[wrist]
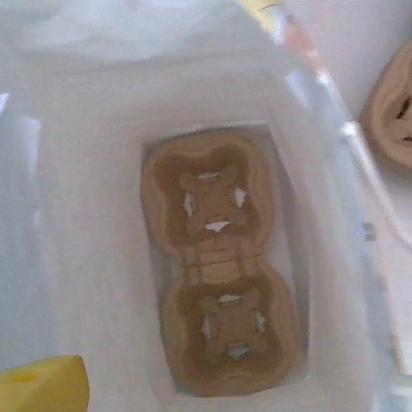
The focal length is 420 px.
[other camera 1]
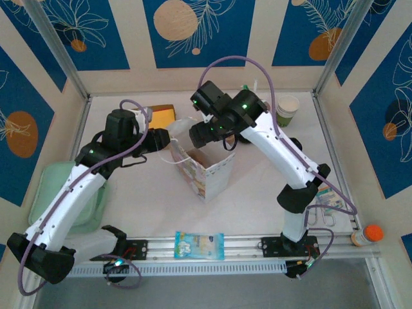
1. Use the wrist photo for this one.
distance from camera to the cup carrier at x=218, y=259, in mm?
about 350 millimeters
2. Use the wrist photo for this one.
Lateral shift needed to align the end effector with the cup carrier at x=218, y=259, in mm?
28 millimeters left
